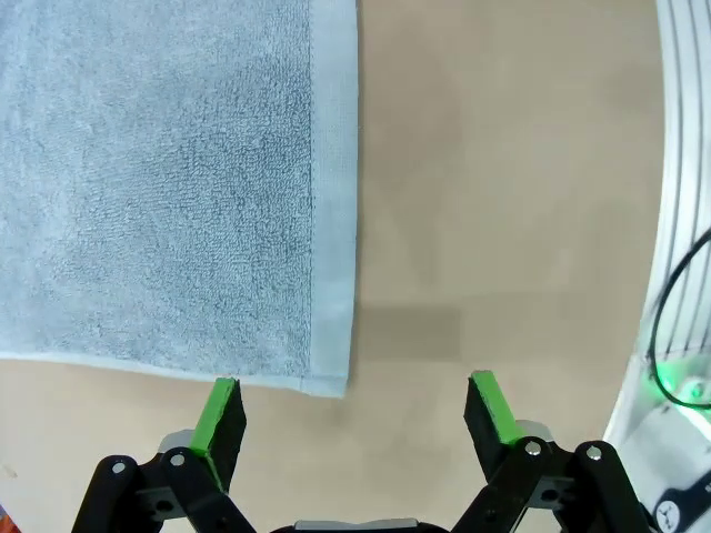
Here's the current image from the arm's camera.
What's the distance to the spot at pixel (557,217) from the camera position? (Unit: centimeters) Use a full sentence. The camera is separated from the spot at pixel (557,217) by 15.5 cm.
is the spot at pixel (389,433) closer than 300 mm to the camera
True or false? true
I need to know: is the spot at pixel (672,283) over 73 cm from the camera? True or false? false
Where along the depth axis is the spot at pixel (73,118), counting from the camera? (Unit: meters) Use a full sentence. Looking through the camera, the spot at pixel (73,118) is about 0.149 m away.
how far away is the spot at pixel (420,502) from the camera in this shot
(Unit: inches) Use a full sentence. From the viewpoint of this photo, the spot at pixel (420,502) is 8.4 in away.
